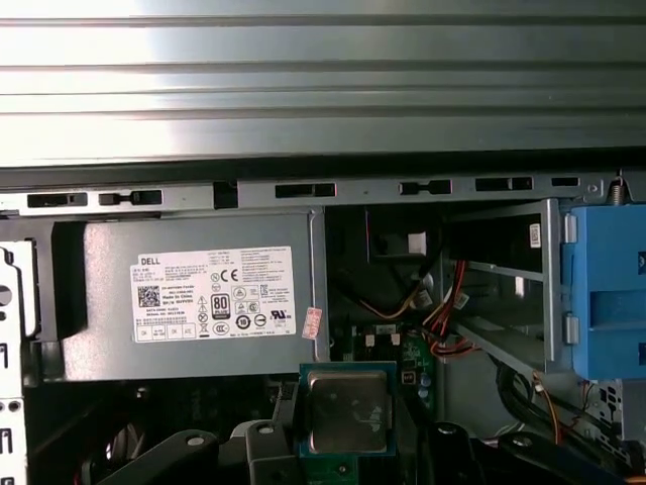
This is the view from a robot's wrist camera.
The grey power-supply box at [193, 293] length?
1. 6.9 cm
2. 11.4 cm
2.
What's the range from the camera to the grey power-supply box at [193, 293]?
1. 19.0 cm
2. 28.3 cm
1.
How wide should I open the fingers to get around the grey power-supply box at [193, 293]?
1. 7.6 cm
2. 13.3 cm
1.
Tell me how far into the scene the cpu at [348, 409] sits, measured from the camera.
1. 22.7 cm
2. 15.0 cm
2.
